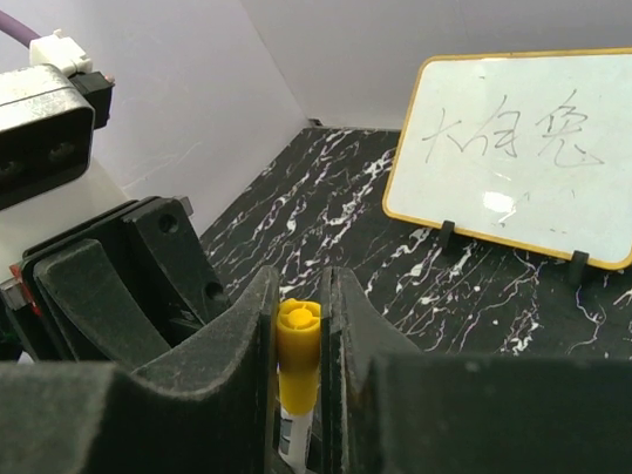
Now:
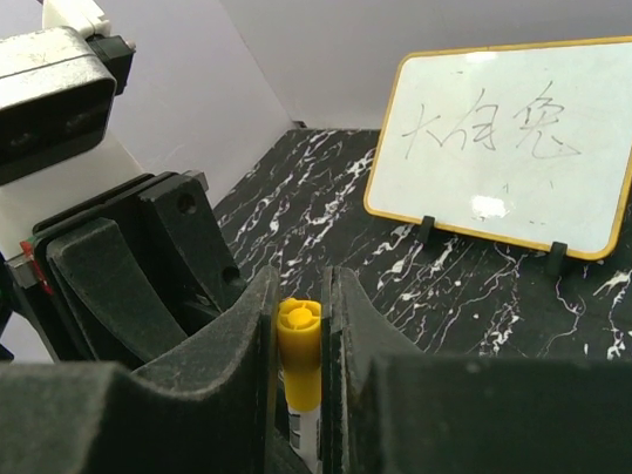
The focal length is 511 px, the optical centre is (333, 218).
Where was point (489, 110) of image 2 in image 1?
[511, 117]
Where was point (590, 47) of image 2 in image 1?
[615, 57]
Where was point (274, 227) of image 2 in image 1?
[291, 226]
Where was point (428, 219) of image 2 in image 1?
[448, 224]
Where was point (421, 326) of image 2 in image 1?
[440, 331]
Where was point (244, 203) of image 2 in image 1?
[260, 201]
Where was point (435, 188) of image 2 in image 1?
[455, 193]
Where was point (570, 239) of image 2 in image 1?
[591, 249]
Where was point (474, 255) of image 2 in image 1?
[493, 260]
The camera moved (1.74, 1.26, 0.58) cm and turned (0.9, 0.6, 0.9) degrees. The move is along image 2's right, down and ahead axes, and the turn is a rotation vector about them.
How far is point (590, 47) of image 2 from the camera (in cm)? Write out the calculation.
Same point in image 1: (615, 57)
Lens distortion: small
With the camera's turn undone = (615, 57) rotated by (-0.9, -0.6, -0.9) degrees = (604, 62)
Shift in y = 62 − 47 = 15 px
Pixels from centre = 62 − 218 = -156 px
Depth = (focal length × move down − pixels from centre × move ahead) / shift = (511 × 1.26 − (-156) × 0.58) / 15 = (643.86 − (-90.48)) / 15 = 734.34 / 15 = 49.0 cm
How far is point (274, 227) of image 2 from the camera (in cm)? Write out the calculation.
Same point in image 1: (291, 226)
Lens distortion: small
With the camera's turn undone = (291, 226) rotated by (-0.9, -0.6, -0.9) degrees = (286, 235)
Shift in x = 286 − 274 = 12 px
Pixels from centre = 286 − 333 = -47 px
Depth = (focal length × move right − pixels from centre × move ahead) / shift = (511 × 1.74 − (-47) × 0.58) / 12 = (889.14 − (-27.26)) / 12 = 916.4 / 12 = 76.4 cm
